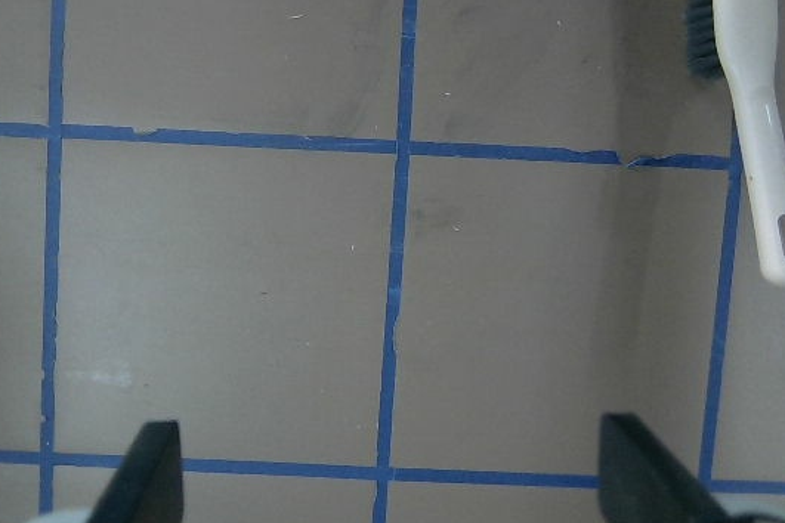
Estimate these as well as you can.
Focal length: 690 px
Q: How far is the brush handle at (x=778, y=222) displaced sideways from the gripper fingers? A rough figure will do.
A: Right by 25 cm.
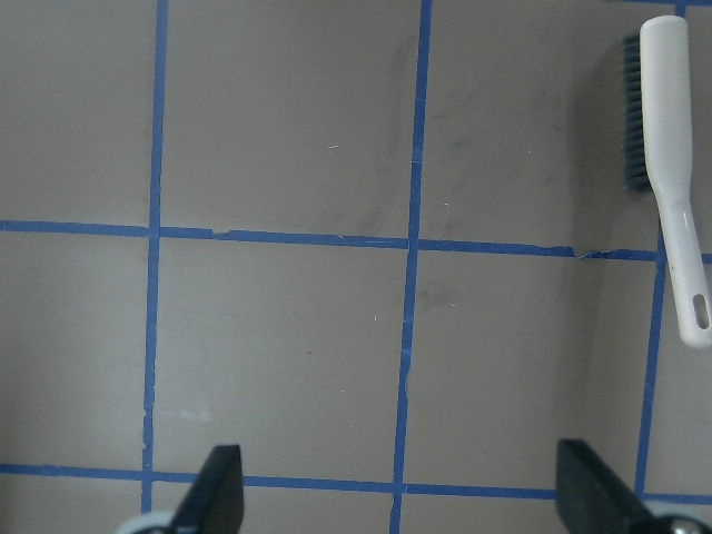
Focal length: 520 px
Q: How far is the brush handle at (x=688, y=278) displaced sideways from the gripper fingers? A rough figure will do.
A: Right by 25 cm.
